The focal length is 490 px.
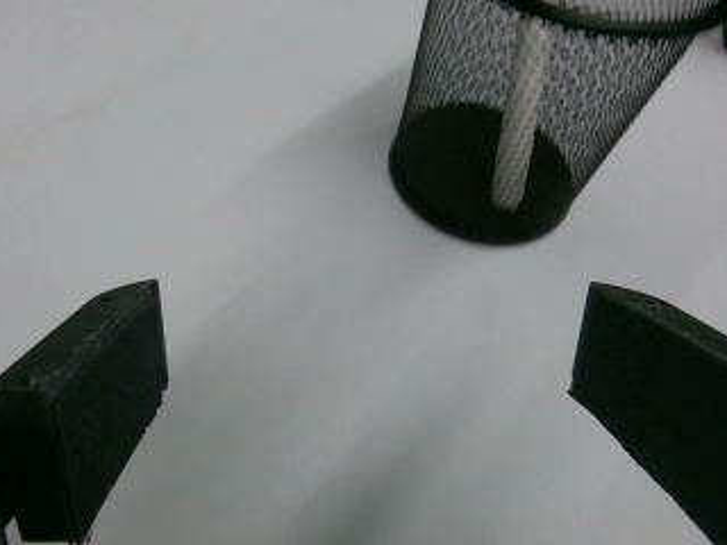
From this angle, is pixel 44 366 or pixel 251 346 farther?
pixel 251 346

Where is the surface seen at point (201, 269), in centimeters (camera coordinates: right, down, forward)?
(-6.3, -0.1, 18.7)

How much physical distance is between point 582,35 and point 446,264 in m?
0.092

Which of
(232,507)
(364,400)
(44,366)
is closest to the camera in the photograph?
(44,366)

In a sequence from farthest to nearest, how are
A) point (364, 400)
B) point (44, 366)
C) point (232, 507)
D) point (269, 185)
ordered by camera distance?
point (269, 185) → point (364, 400) → point (232, 507) → point (44, 366)

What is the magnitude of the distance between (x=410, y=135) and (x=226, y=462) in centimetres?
14.2

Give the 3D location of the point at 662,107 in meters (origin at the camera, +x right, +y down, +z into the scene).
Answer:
(0.160, -0.088, 0.275)

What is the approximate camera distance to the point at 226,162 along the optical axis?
0.219m

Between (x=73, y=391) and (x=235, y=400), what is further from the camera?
(x=235, y=400)

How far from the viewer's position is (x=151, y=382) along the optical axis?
8.6 centimetres

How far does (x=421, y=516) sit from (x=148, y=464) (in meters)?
0.086

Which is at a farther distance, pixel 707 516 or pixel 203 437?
pixel 203 437

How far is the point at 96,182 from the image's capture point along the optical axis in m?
0.204

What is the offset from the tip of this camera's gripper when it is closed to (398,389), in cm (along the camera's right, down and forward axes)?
(1.1, 3.3, 5.7)

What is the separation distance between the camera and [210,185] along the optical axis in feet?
0.689

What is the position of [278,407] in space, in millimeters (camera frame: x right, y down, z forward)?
(-29, 45, 163)

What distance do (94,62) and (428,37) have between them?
182 millimetres

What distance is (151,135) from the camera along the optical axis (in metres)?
0.223

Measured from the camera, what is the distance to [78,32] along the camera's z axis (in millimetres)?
258

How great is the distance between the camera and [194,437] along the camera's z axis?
0.506 feet

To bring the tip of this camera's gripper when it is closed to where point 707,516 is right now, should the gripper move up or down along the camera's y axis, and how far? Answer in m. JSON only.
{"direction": "down", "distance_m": 0.028}

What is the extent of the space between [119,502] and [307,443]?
5.9cm

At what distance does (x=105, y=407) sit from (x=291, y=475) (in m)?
0.094

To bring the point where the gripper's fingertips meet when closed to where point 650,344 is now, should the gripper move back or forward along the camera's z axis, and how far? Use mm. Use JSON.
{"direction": "back", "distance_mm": 30}

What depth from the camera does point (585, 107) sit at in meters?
0.155

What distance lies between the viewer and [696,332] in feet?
0.260

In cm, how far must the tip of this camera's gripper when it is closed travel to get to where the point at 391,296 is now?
7.7
